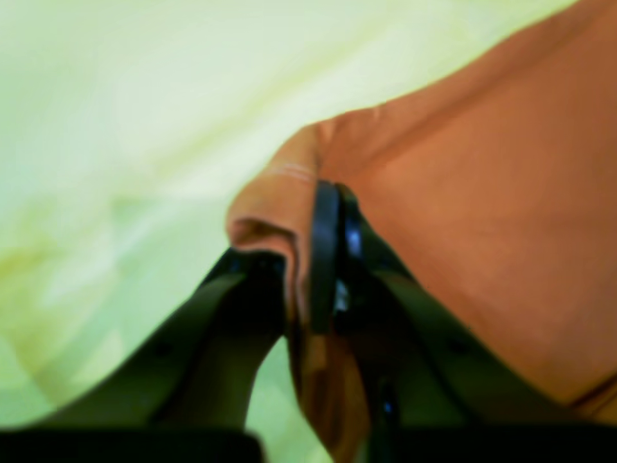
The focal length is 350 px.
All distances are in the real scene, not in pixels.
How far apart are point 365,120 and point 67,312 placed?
0.141 meters

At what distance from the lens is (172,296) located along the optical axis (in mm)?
133

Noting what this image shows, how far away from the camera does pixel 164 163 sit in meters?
0.144

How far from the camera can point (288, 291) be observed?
0.098 metres

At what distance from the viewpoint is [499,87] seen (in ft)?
0.520

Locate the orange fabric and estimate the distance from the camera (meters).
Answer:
(536, 213), 0.150 meters

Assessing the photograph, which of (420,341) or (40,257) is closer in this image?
(420,341)

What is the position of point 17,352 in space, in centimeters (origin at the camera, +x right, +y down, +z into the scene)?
(-10.6, 4.4, 12.6)

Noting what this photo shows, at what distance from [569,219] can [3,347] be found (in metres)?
0.230

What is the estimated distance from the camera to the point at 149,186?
0.141 meters

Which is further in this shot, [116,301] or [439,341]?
[116,301]

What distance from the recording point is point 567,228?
14.8 centimetres

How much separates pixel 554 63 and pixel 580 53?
0.015 metres

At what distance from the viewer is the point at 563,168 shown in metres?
0.153

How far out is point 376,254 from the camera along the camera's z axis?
95mm

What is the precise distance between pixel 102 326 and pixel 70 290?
0.73 inches

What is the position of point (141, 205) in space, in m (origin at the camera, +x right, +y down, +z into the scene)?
(-0.067, -0.010, 0.140)
